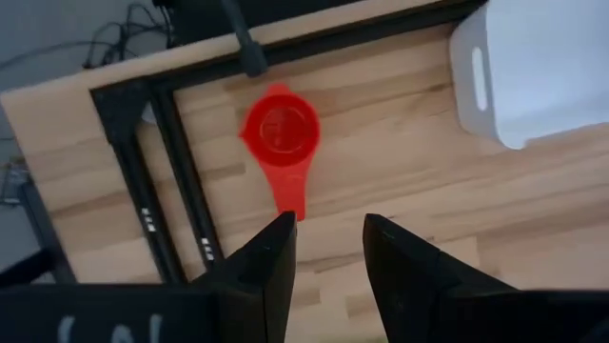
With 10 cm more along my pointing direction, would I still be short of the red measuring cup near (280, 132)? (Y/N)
Y.

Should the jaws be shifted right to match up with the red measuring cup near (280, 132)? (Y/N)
N.

